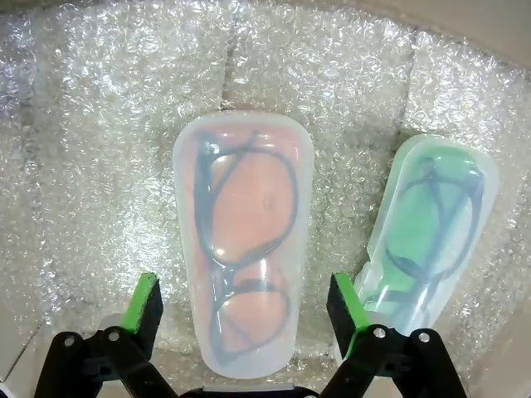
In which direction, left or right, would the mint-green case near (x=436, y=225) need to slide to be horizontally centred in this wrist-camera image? left
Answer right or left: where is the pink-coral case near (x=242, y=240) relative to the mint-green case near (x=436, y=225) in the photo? left
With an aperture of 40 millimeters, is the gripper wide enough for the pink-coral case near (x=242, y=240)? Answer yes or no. No.
